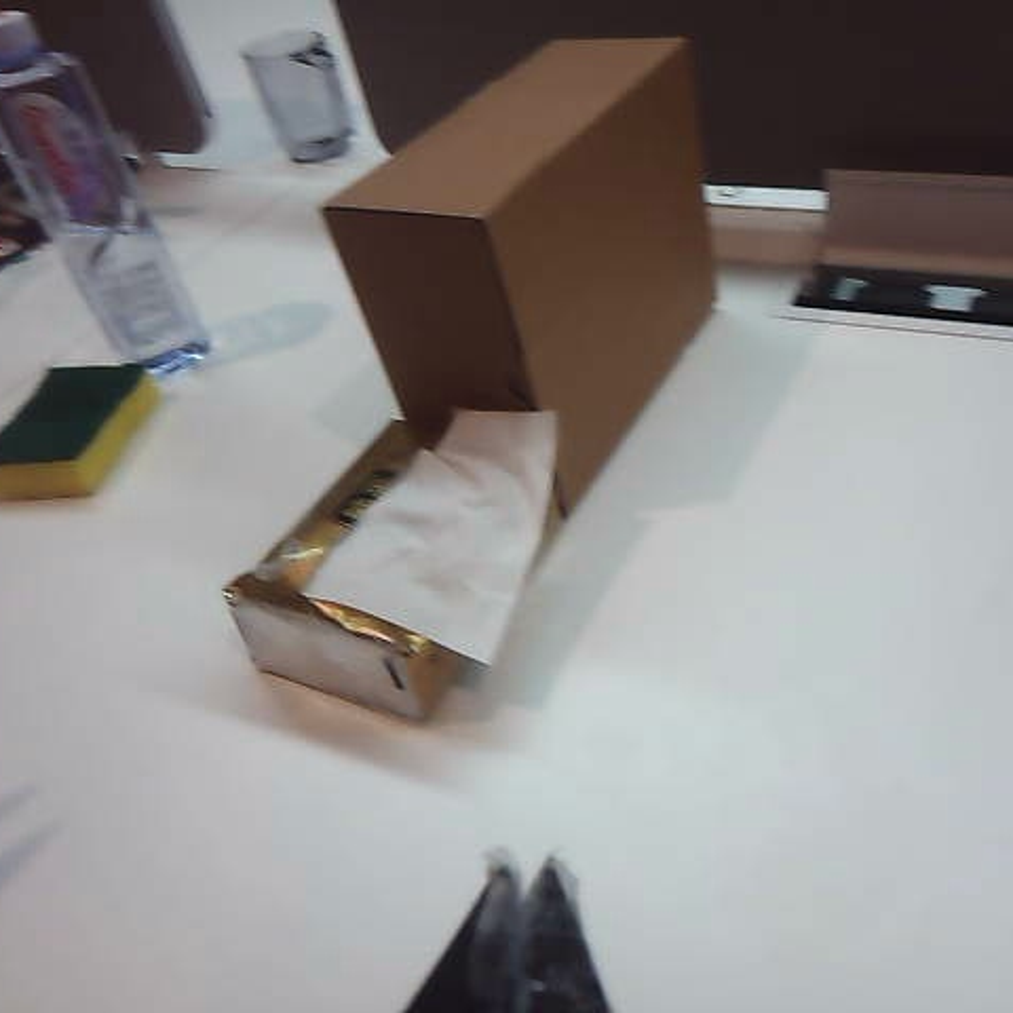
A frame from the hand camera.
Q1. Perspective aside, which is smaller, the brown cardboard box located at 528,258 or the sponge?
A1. sponge

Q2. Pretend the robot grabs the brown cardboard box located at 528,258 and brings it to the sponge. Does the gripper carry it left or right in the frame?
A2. left

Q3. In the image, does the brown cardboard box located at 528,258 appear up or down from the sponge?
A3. up

